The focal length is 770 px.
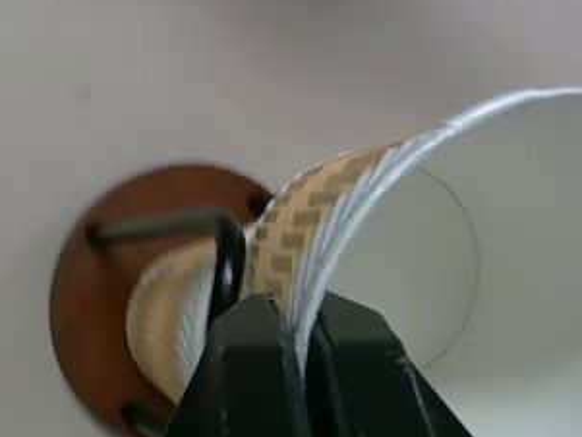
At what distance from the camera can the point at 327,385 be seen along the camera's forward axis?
72mm

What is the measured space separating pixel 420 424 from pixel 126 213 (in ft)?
0.730

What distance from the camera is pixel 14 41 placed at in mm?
261

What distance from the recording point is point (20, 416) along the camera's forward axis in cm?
26.0

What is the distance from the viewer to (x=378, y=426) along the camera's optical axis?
0.219 ft

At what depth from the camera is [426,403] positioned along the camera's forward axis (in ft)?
0.229

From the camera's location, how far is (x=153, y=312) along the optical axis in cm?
25.6

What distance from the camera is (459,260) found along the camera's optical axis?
0.517 feet

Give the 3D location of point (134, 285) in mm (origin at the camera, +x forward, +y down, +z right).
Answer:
(277, 25, -58)

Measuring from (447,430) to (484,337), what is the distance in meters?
0.090

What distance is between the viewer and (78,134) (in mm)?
272

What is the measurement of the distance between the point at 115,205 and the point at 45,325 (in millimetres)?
50

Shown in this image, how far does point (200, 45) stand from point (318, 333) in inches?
9.22

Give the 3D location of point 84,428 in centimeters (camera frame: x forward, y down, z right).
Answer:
(27.1, 7.7, -7.6)

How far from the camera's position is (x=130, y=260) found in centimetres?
27.8

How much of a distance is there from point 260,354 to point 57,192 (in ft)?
0.696

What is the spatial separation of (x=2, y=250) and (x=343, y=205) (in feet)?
0.660

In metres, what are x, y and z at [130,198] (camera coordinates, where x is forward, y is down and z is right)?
(0.278, -0.007, -0.059)
